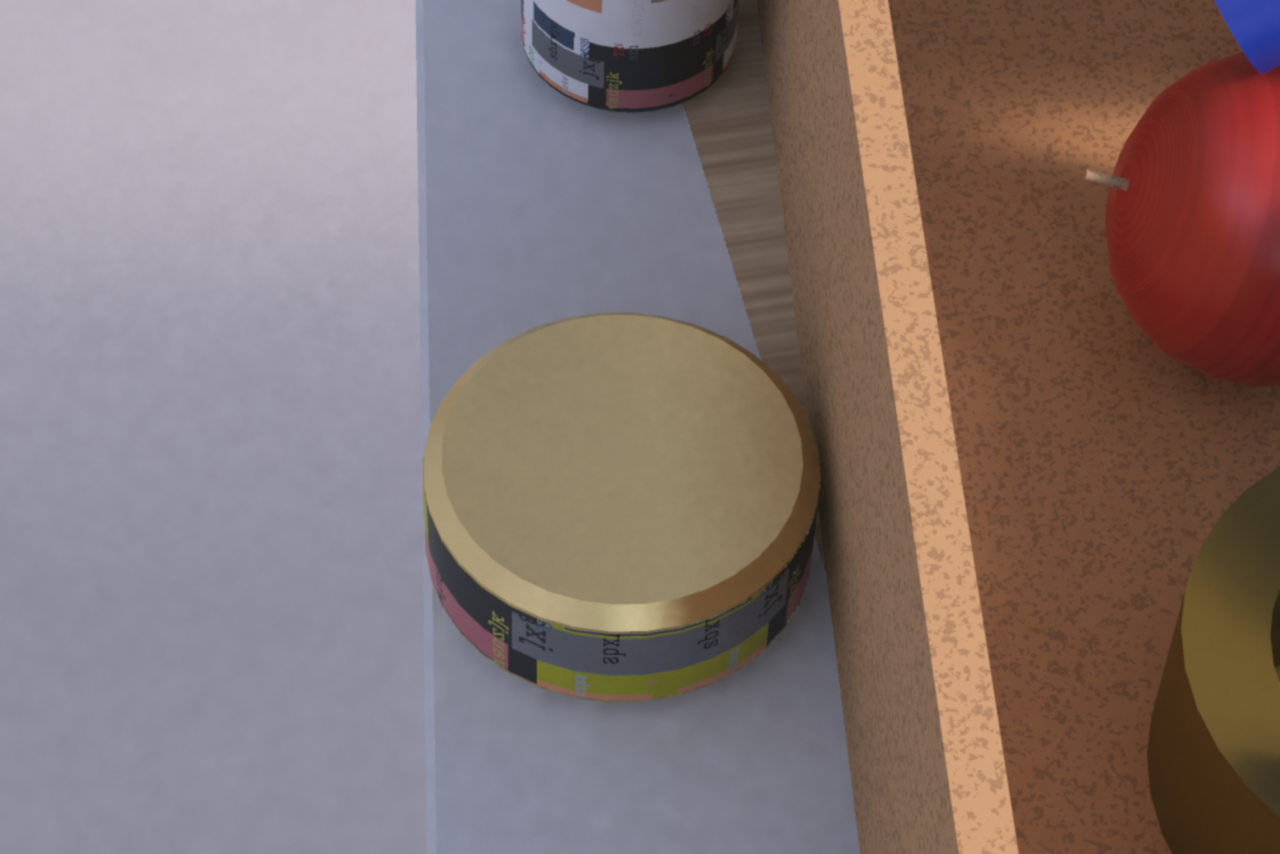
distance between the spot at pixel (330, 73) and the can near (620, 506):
97.7 cm
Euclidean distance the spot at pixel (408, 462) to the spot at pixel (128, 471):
12.4 cm
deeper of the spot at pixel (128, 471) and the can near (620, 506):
the spot at pixel (128, 471)
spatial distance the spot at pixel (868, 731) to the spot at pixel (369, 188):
96.6 cm
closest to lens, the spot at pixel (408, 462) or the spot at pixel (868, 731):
the spot at pixel (868, 731)
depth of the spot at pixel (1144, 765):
72.3 cm
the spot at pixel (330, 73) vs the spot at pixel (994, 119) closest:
the spot at pixel (994, 119)
